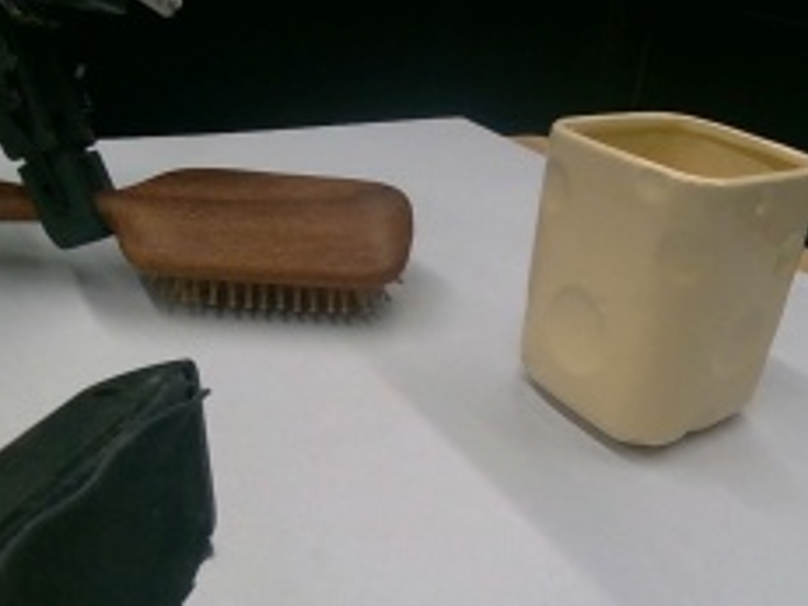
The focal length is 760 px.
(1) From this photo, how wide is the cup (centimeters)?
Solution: approx. 9.5 centimetres
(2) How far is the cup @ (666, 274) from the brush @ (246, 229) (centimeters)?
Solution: approx. 19.5 centimetres
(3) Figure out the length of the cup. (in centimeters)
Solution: approx. 13.6 centimetres
